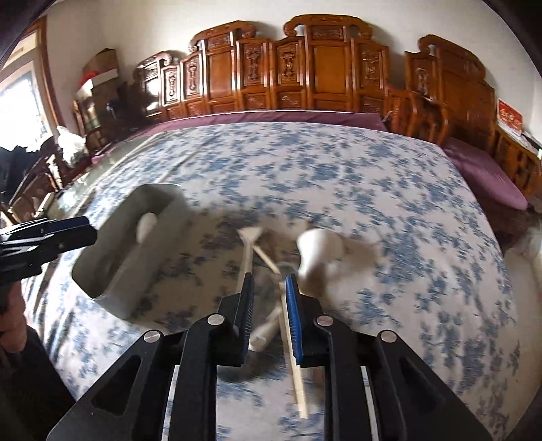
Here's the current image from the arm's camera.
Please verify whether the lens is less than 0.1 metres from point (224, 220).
No.
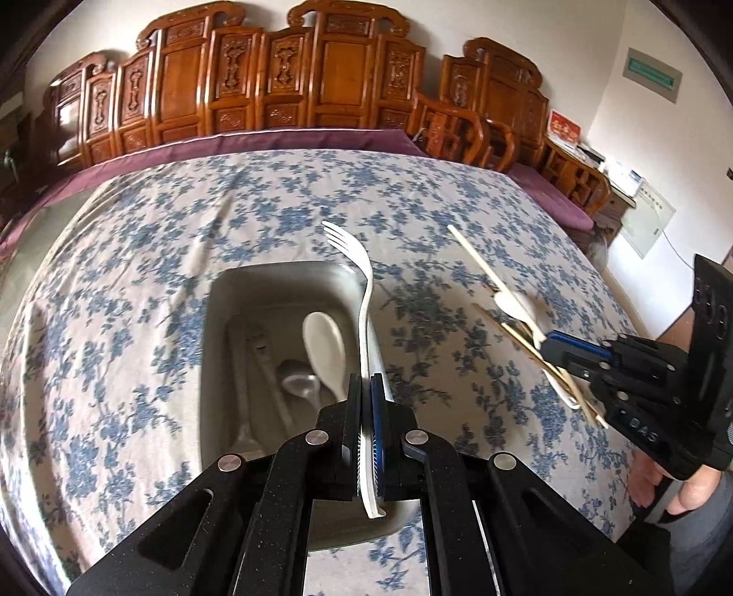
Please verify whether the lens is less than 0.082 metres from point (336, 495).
Yes.
